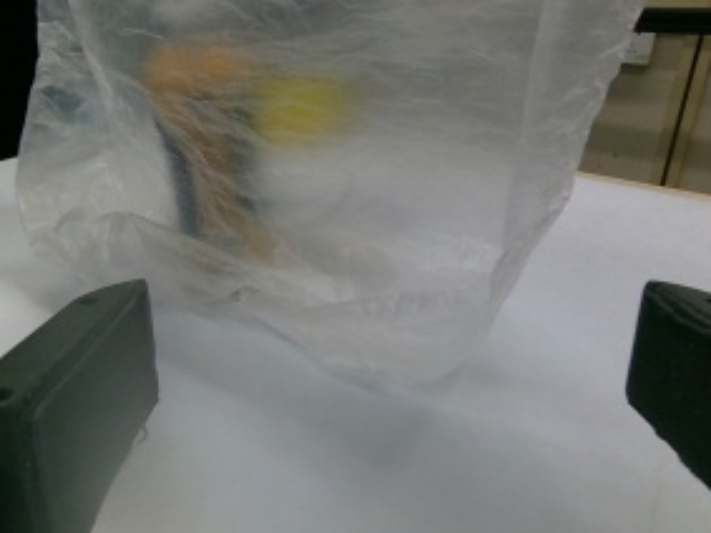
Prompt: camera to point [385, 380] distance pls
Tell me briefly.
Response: Close to 260 millimeters.

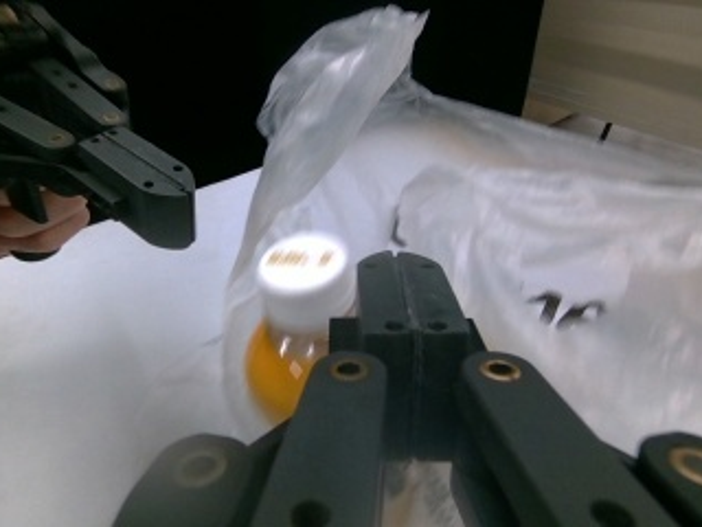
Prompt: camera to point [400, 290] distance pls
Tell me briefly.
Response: Close to 96 millimeters.

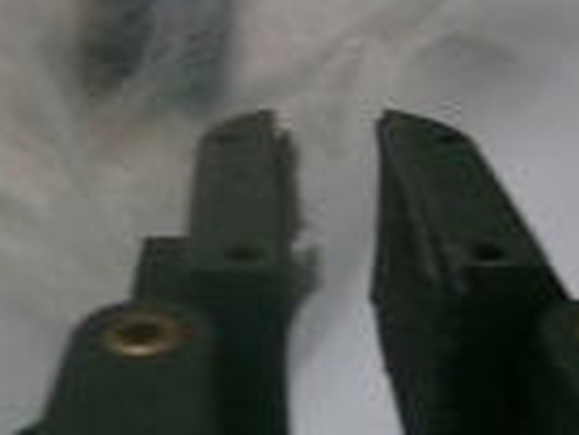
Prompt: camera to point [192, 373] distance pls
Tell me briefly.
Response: Close to 64 millimeters.

